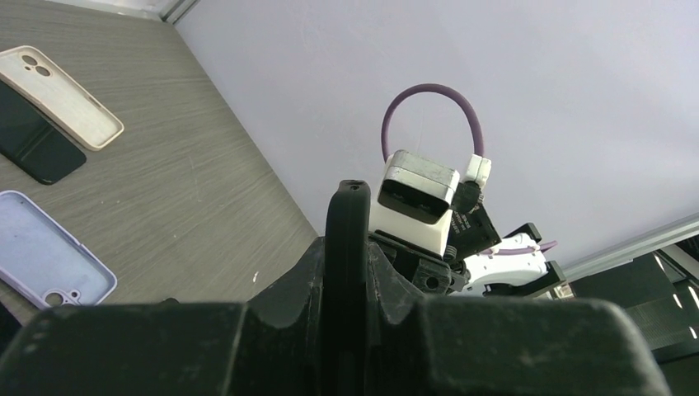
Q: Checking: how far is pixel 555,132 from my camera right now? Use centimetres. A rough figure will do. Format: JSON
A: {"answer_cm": 76}
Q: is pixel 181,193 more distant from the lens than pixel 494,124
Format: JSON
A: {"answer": false}
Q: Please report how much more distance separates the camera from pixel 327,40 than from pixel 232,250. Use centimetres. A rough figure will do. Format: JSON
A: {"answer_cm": 16}
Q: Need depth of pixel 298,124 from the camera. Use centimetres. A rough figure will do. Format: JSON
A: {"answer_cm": 86}
